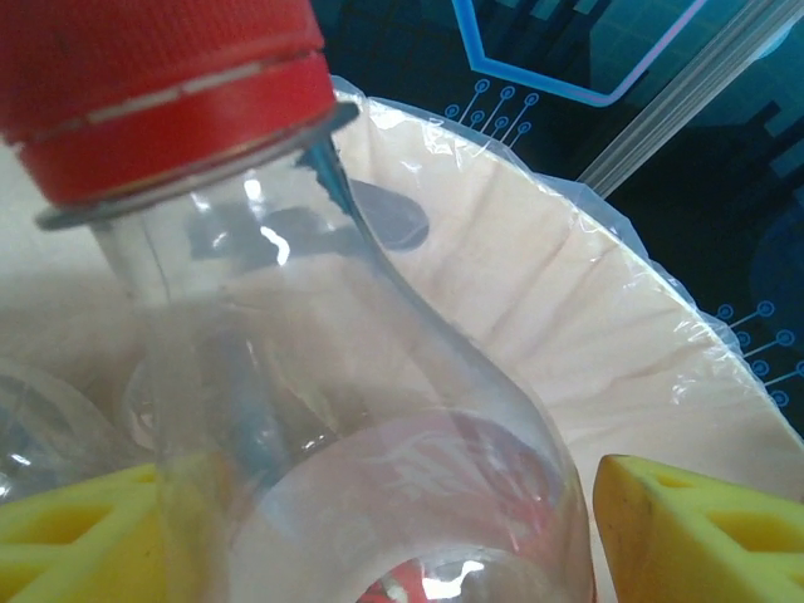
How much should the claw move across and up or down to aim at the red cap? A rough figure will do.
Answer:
Left 1 inch / up 3 inches
